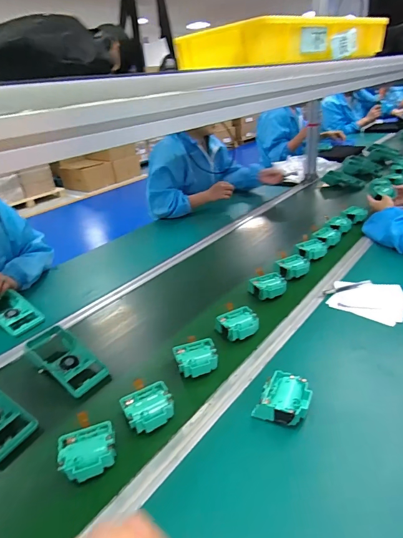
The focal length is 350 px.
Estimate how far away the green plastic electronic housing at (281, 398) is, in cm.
57.1
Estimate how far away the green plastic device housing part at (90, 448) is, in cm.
51.6
